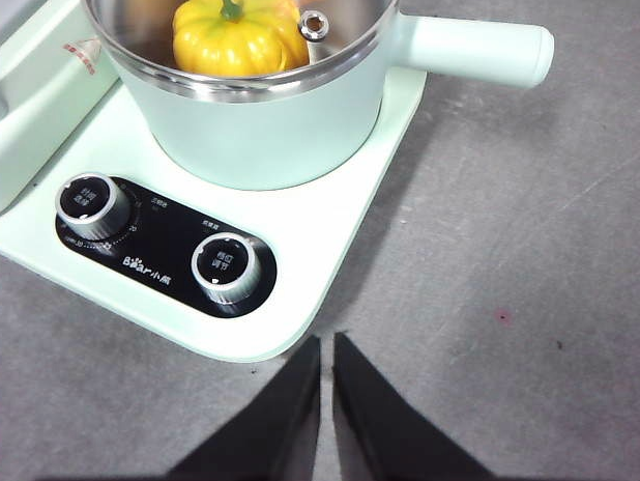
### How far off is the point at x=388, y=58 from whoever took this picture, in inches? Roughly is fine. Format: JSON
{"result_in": 10}

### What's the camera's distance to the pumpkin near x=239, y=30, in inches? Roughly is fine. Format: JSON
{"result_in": 10}

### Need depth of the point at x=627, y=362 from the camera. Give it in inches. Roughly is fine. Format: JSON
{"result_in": 11}

